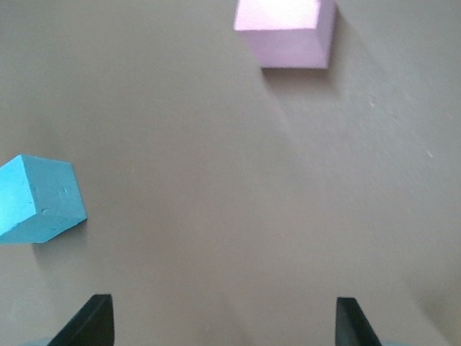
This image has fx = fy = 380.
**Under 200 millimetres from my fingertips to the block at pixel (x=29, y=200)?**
no

